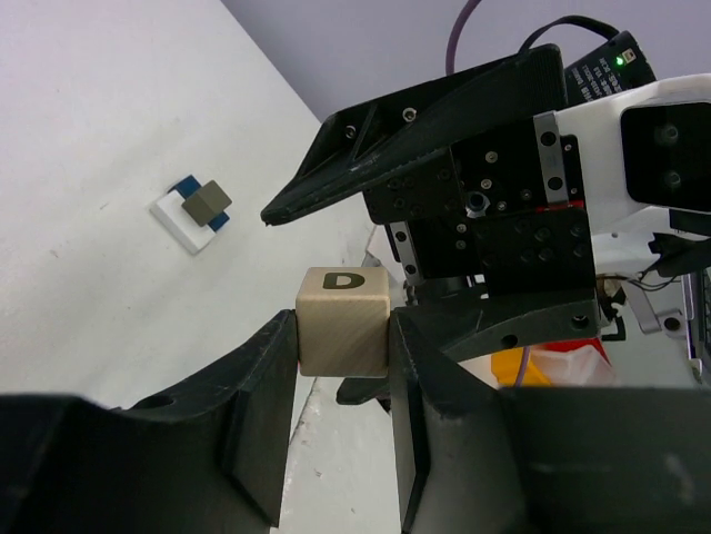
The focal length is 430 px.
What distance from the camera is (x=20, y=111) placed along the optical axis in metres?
0.356

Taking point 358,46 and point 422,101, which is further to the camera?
point 358,46

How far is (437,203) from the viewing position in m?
0.212

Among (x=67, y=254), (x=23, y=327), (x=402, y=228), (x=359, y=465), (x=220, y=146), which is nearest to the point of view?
(x=402, y=228)

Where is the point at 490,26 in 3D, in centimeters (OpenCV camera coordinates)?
(18.7, -35.7, 62.7)

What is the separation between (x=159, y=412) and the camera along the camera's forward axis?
0.064m

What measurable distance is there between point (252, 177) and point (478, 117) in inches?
16.83

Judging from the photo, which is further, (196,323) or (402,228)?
(196,323)

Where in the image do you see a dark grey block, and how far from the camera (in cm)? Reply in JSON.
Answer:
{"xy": [207, 201], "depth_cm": 41.9}

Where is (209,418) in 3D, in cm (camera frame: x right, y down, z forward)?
(-2.2, 2.2, 6.3)

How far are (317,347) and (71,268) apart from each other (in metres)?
0.288

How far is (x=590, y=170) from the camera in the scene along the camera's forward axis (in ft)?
0.613

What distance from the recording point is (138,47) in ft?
1.576

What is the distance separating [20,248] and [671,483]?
40.0 centimetres

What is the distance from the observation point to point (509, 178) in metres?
0.196

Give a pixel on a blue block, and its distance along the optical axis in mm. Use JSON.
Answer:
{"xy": [222, 221], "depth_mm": 465}

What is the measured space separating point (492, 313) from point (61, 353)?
30.4 cm

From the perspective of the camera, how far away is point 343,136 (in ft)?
0.659

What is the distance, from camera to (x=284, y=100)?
663 mm
